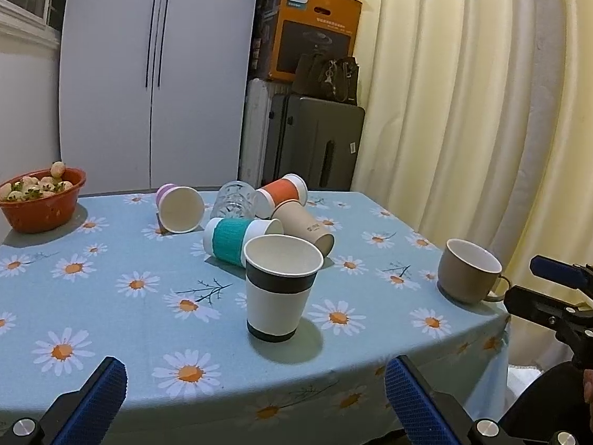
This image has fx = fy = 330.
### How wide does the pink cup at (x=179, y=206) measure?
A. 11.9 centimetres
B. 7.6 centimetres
B. 7.6 centimetres

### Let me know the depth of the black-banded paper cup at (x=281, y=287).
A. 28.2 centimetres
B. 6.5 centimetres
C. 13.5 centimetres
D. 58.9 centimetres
A. 28.2 centimetres

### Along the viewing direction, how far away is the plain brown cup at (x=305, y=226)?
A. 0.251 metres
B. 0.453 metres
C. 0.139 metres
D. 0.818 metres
B. 0.453 metres

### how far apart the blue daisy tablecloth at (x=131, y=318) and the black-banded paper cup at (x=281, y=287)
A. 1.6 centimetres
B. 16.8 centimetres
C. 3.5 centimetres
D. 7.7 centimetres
B. 16.8 centimetres

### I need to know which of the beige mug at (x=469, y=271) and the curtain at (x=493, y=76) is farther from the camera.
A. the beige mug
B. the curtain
B. the curtain

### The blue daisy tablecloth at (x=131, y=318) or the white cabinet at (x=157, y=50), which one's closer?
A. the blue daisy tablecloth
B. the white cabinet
A. the blue daisy tablecloth

